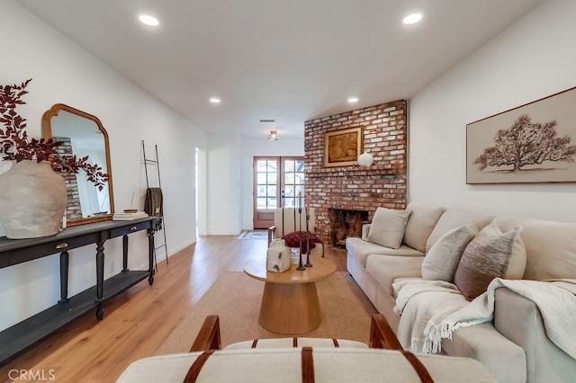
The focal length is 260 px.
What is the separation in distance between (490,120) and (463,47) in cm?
74

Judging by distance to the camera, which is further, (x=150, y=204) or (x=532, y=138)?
(x=150, y=204)

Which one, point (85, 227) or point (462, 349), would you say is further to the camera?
point (85, 227)

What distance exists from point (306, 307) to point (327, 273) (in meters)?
0.31

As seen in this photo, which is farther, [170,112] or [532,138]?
[170,112]

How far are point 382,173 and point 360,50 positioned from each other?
203 centimetres

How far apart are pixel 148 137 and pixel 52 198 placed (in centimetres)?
205

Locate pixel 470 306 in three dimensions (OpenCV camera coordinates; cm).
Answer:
(89, 56, 126)

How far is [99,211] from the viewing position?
2648mm

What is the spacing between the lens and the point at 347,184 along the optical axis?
14.7 feet

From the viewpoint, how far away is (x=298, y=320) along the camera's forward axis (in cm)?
203

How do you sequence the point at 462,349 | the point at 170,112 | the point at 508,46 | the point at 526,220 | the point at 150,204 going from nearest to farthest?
1. the point at 462,349
2. the point at 526,220
3. the point at 508,46
4. the point at 150,204
5. the point at 170,112

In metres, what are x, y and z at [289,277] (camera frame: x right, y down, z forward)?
(0.01, 0.66, 1.99)

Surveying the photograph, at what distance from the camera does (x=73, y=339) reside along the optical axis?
1961 millimetres

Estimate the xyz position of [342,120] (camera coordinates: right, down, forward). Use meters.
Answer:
(0.96, -1.26, 4.55)

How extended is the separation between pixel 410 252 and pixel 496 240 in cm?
127

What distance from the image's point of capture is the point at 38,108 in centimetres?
206

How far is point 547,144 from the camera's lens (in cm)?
180

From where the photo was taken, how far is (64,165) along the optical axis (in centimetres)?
211

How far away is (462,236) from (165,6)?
263 centimetres

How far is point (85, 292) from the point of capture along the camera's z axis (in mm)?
2375

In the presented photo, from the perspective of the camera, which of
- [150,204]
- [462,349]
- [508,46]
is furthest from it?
[150,204]

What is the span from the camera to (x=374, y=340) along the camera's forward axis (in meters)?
1.16
